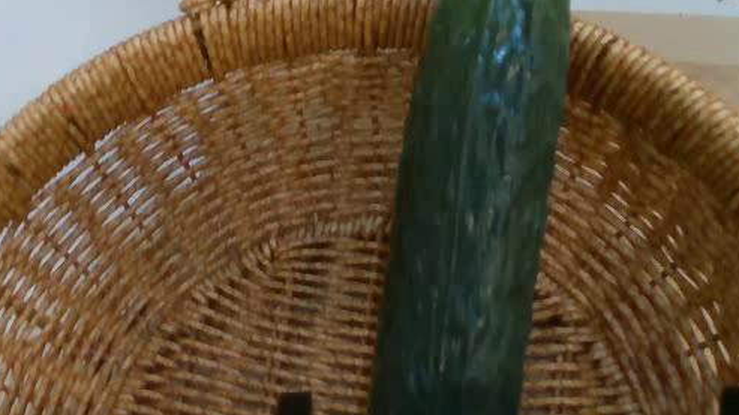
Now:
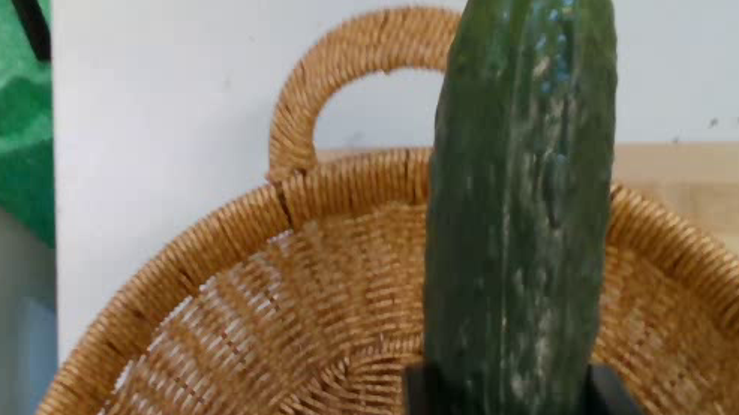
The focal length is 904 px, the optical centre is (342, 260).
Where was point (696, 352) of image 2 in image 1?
[686, 247]
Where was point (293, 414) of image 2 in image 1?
[206, 303]
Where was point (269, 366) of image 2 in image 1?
[180, 245]
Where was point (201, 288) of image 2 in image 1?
[97, 145]
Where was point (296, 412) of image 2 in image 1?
[209, 301]
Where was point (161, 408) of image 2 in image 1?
[45, 288]
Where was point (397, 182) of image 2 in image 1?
[343, 23]
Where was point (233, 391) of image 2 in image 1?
[136, 273]
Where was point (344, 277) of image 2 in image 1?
[274, 144]
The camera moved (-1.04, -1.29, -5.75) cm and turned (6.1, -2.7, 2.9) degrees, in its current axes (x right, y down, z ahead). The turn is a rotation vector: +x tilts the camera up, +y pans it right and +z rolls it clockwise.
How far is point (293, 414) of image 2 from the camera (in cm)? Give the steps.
Same point in image 1: (206, 303)
Lens distortion: small
With the camera's turn undone = (206, 303) rotated by (-6.1, 2.7, -2.9) degrees = (253, 406)
Disparity in x = 253 − 293 = -40 px
Pixels from centre = 253 − 342 = -89 px
Depth = (focal length × move right − pixels from centre × move ahead) / disparity = (904 × (-1.04) − (-89) × (-5.75)) / (-40) = (-940.16 − 511.75) / (-40) = -1451.91 / (-40) = 36.3 cm
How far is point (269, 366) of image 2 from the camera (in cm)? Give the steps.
Same point in image 1: (180, 245)
Lens distortion: small
With the camera's turn undone = (180, 245) rotated by (-6.1, 2.7, -2.9) degrees = (225, 348)
Disparity in x = 225 − 269 = -44 px
Pixels from centre = 225 − 342 = -117 px
Depth = (focal length × move right − pixels from centre × move ahead) / disparity = (904 × (-1.04) − (-117) × (-5.75)) / (-44) = (-940.16 − 672.75) / (-44) = -1612.91 / (-44) = 36.7 cm
